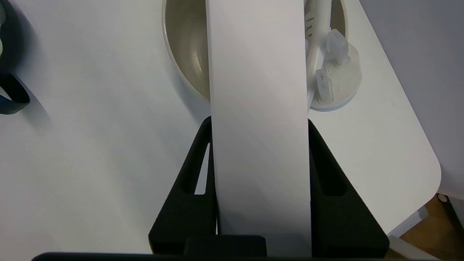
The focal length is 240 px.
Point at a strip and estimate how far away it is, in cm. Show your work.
Pixel: (259, 90)
Edges: (212, 130), (307, 126)
Span in pixels = sqrt((307 - 212)**2 + (130 - 126)**2) = 95 px
Actual span ~ 3.2 cm
Depth = focal length * actual span / span in pixels = 240 * 3.2 / 95 = 8.1 cm
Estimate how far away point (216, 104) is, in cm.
8.0
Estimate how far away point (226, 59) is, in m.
0.079
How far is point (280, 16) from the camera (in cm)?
7.8
